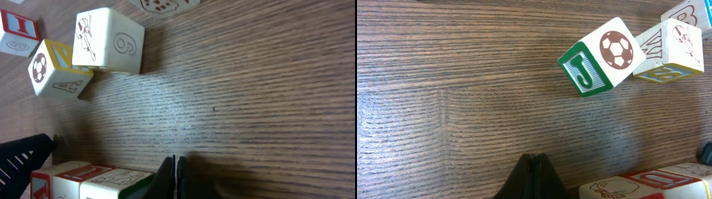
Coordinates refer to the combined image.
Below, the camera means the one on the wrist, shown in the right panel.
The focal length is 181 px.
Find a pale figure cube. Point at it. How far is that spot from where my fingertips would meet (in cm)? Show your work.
Where the fingertips would meet: pixel (533, 163), depth ≈ 9.5 cm
Pale figure cube: pixel (670, 47), depth ≈ 10.7 cm
Forward = object depth − fingertip depth = 10.7 − 9.5 = 1.2 cm
Right of the fingertips ≈ 8.2 cm
Down from the fingertips ≈ -6.5 cm
Total distance = √(forward² + right² + down²) = √(1.2² + 8.2² + (-6.5)²) = 10.5 cm
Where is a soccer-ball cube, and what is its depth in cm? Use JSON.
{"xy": [600, 55], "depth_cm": 8.8}
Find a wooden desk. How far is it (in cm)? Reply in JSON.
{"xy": [468, 83], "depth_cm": 9.7}
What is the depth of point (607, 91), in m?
0.124
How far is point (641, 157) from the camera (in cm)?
12.3
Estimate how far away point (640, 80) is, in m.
0.134
